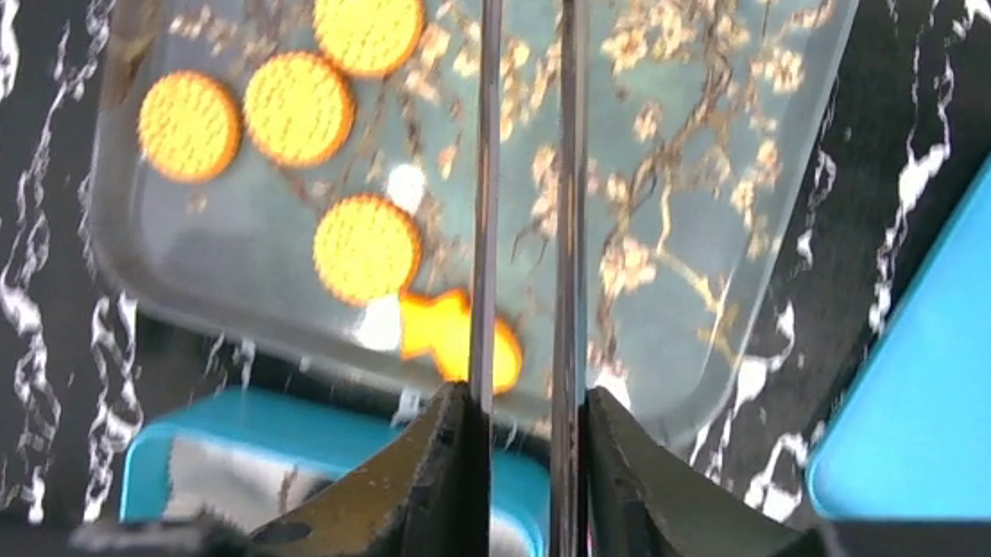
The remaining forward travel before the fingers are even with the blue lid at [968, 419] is 7.5 cm.
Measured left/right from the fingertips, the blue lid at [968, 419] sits 19.0 cm right.
